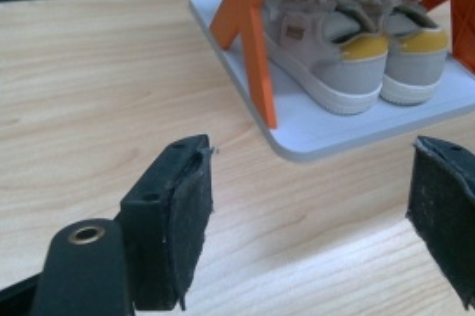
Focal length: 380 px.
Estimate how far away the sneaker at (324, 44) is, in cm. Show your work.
Actual span ~ 8.0 cm
Opposite edges: (295, 77), (360, 6)
Span in pixels = sqrt((360 - 295)**2 + (77 - 6)**2) = 96 px
Distance = focal length * actual span / span in pixels = 380 * 8.0 / 96 = 31.7 cm
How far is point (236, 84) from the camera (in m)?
0.337
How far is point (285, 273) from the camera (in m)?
0.232
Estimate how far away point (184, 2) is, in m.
0.426
